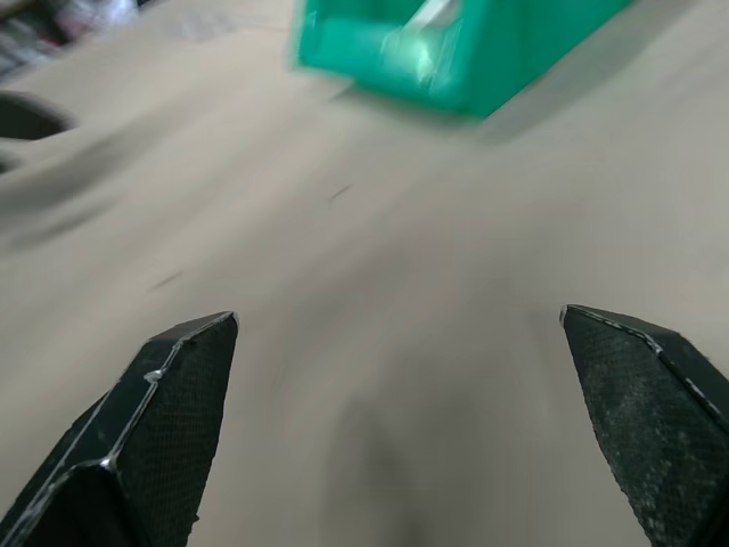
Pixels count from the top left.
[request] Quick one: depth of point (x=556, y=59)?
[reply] Roughly 198 mm from the viewpoint.
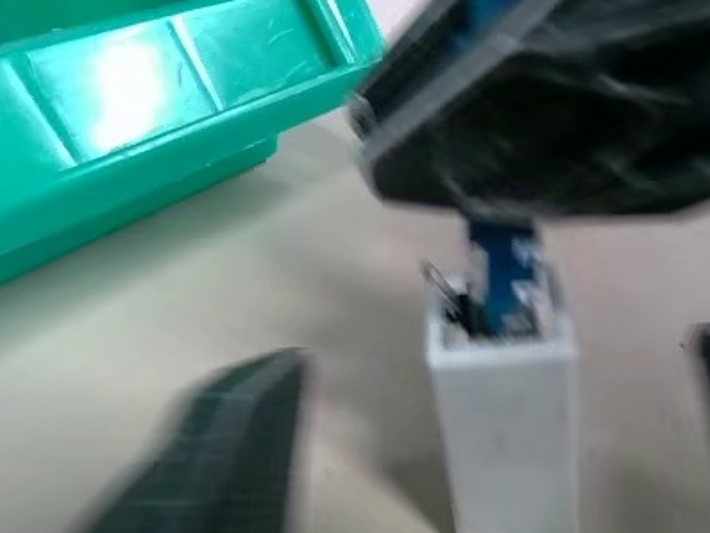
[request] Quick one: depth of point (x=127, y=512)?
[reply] Roughly 66 mm from the viewpoint.
